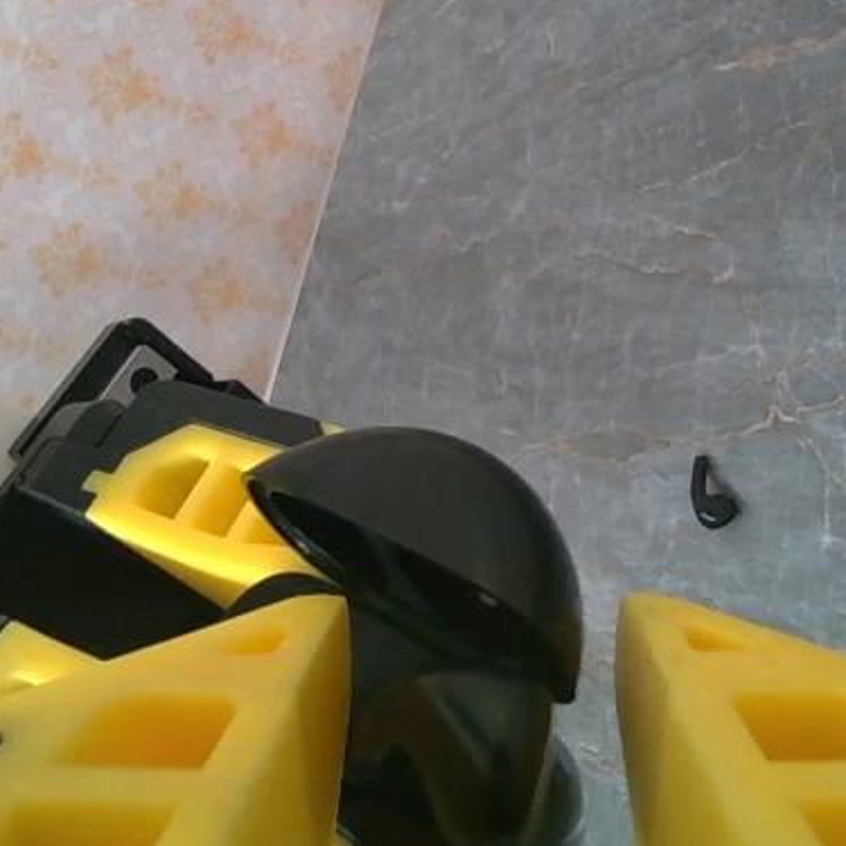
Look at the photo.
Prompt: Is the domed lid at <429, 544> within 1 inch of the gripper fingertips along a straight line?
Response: Yes.

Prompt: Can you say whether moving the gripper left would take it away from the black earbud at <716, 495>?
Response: Yes.

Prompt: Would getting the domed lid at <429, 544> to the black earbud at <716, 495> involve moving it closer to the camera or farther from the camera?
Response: Farther.

